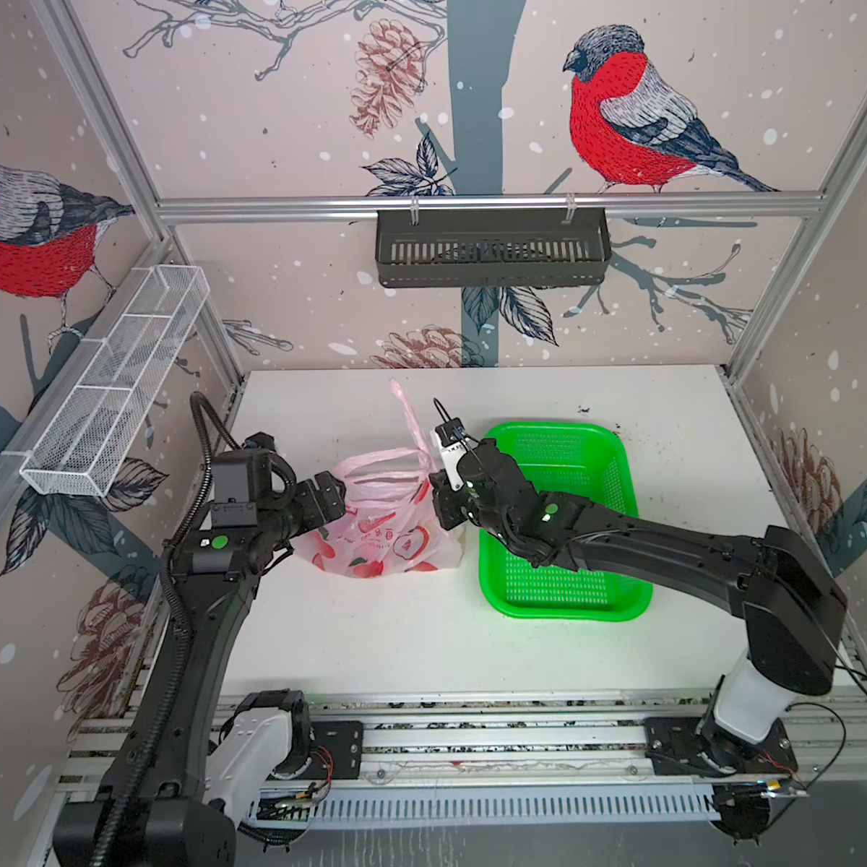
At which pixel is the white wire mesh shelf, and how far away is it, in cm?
(115, 377), 81.0 cm
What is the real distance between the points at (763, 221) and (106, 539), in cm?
130.0
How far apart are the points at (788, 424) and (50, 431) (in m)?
1.28
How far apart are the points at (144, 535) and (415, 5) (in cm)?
97.9
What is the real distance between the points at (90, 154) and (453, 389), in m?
0.81
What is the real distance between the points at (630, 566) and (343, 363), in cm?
90.7
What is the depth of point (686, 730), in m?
0.75
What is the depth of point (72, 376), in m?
0.73
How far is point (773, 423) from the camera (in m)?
1.15
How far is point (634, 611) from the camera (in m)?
0.79
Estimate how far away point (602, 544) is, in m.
0.55
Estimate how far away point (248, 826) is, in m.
0.69
